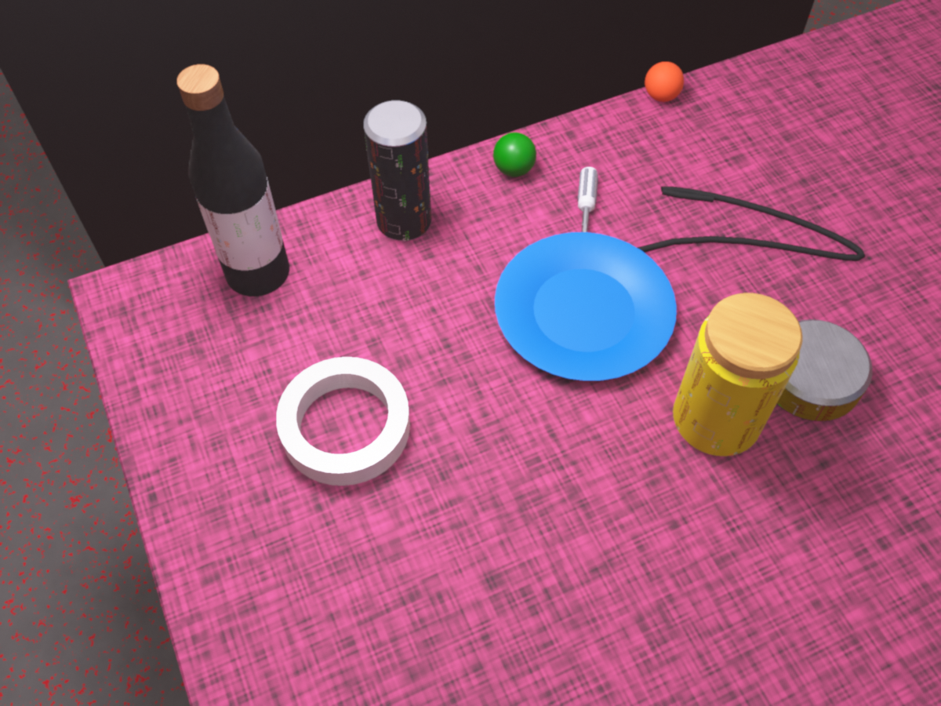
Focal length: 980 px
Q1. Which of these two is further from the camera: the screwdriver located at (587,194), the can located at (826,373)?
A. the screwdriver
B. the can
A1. A

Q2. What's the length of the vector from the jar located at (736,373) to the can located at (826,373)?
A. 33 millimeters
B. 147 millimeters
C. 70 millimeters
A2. B

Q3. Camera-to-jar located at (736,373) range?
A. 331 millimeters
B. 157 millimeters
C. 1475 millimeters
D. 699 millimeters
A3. D

